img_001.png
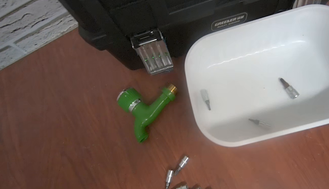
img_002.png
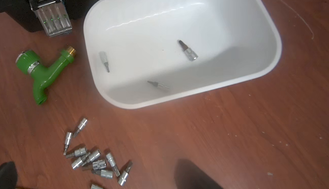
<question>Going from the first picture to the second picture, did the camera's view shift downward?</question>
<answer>yes</answer>
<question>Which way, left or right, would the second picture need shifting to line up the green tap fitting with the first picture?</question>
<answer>right</answer>
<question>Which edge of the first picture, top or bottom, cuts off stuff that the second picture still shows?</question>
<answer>bottom</answer>
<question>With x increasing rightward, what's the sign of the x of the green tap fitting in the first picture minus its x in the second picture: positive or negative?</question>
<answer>positive</answer>
